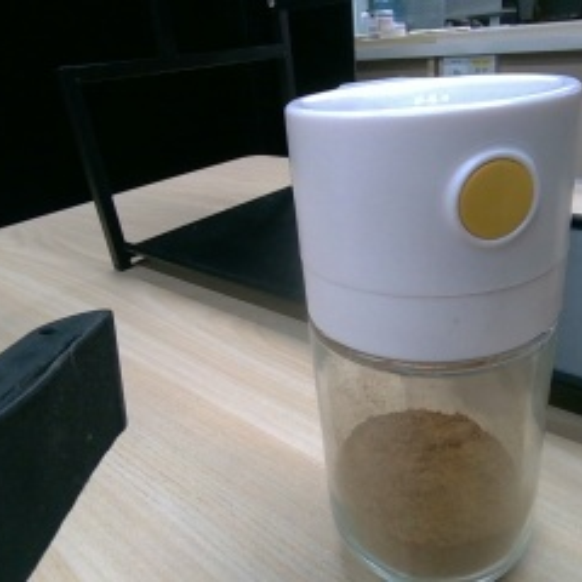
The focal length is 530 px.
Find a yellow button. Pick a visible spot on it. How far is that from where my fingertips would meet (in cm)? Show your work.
Where the fingertips would meet: pixel (365, 321), depth ~ 11.2 cm
Yellow button: pixel (498, 192), depth ~ 9.3 cm
Ahead = object depth - fingertip depth = 9.3 - 11.2 = -1.9 cm
Right of the fingertips ~ 2.2 cm
Down from the fingertips ~ -2.4 cm
Total distance = sqrt(ahead**2 + right**2 + down**2) = sqrt((-1.9)**2 + 2.2**2 + (-2.4)**2) = 3.8 cm
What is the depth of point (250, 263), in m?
0.36
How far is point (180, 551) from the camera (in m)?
0.17
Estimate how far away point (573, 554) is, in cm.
15.8
